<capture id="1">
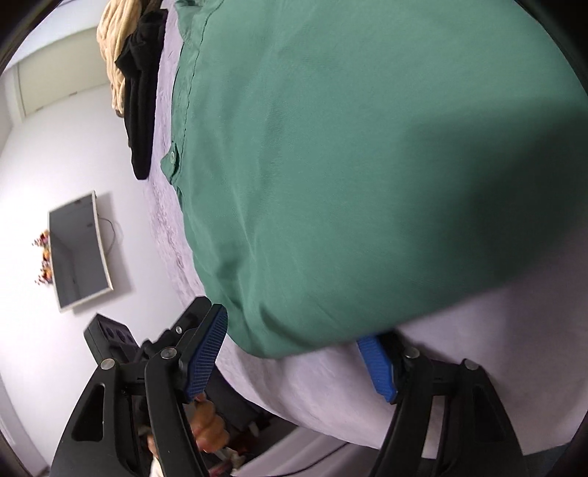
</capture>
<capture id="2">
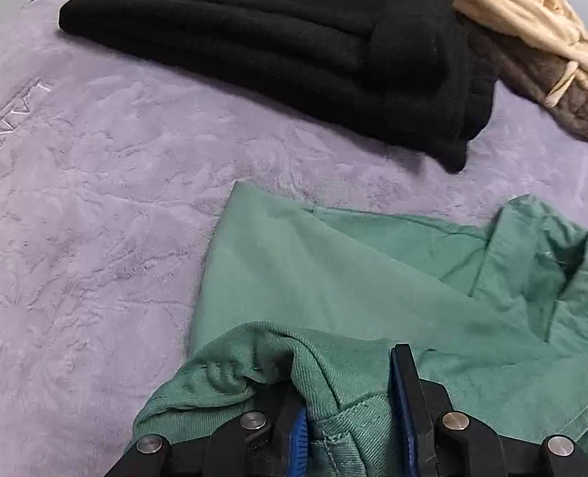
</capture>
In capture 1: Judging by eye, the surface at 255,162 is 10 centimeters from the camera.
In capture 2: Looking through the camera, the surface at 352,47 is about 24 centimeters away.
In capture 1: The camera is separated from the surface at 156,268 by 125 centimeters.
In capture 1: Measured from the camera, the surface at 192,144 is 16 centimeters away.
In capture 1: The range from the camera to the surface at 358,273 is 7 centimeters.
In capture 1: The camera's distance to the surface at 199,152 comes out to 16 centimeters.
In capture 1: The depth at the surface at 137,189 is 132 centimeters.
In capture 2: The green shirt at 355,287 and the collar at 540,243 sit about 19 centimeters from each other.
